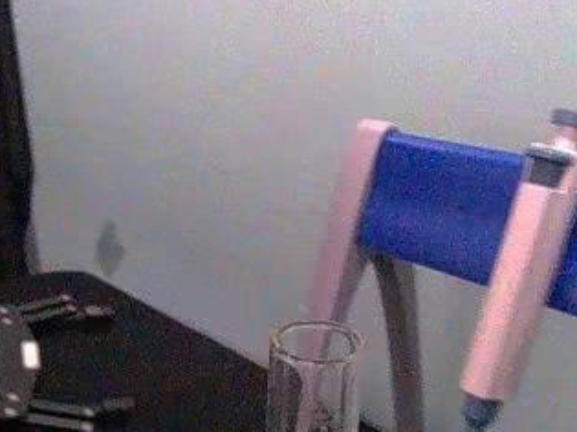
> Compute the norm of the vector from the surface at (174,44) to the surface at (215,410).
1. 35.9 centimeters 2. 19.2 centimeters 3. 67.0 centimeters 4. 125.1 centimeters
1. 35.9 centimeters
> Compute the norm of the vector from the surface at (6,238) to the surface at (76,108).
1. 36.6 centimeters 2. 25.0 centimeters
2. 25.0 centimeters
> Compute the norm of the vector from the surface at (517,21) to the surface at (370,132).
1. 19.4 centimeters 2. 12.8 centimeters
2. 12.8 centimeters
